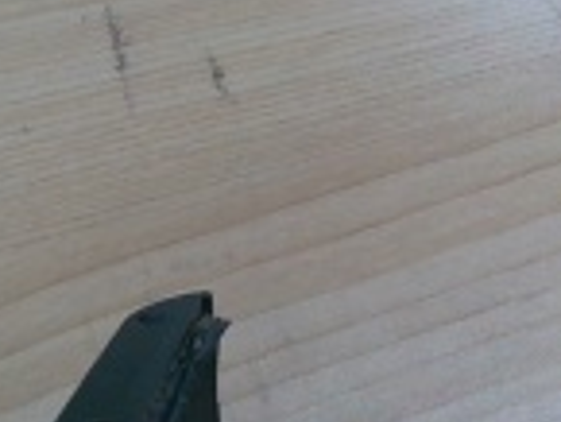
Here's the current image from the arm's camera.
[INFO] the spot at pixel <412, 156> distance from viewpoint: 18.3cm
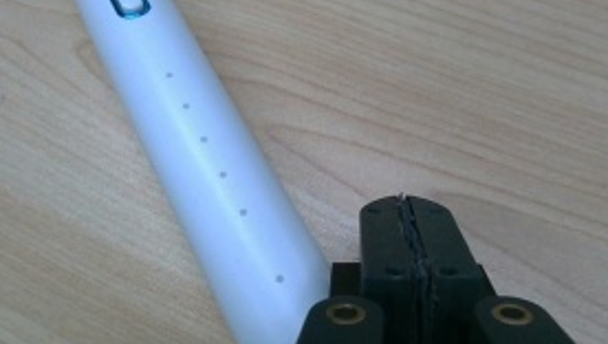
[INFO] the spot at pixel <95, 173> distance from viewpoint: 13.9cm
